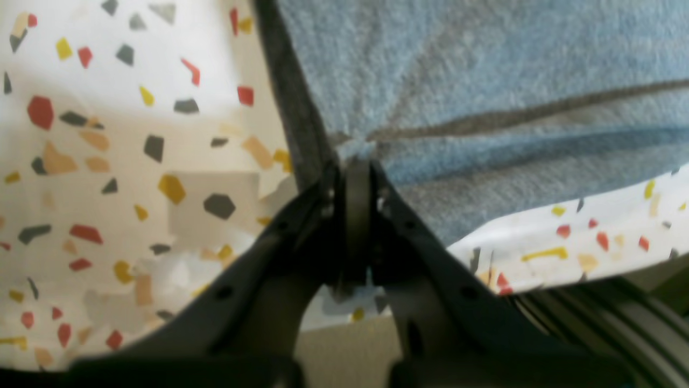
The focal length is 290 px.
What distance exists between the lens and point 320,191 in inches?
3.96

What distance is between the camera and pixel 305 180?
0.148 m

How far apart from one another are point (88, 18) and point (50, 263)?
11.9cm

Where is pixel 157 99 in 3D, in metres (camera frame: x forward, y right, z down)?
(0.129, -0.085, -0.043)

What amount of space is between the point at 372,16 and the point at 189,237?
137mm

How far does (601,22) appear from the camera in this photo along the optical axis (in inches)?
5.09

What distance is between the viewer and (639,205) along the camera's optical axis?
18.2 centimetres

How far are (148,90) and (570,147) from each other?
20.1cm

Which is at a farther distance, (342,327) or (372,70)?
(342,327)

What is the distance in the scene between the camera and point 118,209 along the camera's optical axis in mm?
143

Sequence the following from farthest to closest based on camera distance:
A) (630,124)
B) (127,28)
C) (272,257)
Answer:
(630,124) → (127,28) → (272,257)

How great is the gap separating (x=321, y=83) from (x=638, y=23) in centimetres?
14.7

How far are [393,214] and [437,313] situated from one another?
34mm

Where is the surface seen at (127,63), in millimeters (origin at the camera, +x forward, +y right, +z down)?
(123, -94, -57)

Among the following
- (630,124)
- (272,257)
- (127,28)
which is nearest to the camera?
(272,257)

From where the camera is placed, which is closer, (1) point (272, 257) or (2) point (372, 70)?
(1) point (272, 257)

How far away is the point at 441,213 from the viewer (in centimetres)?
14.5

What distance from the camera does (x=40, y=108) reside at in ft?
0.407

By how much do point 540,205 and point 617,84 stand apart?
6.7 centimetres

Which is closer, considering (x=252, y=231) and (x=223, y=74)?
(x=223, y=74)

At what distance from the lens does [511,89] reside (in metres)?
0.136

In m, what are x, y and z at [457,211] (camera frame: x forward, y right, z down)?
(0.146, 0.054, 0.007)

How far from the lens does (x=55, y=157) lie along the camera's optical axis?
0.131m
